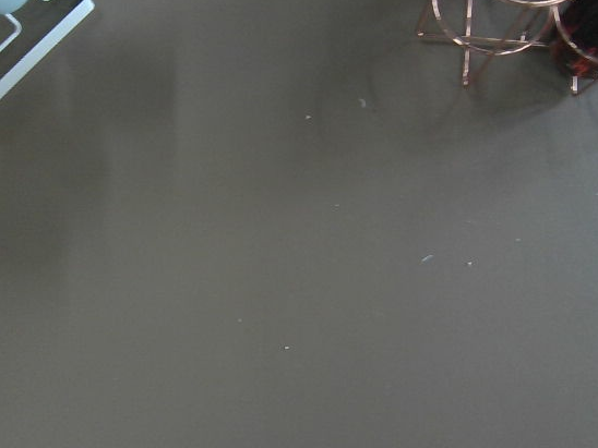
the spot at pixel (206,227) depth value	0.389 m.
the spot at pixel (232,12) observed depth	0.424 m.
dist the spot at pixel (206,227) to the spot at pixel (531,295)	0.255 m.
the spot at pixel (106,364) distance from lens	0.367 m.
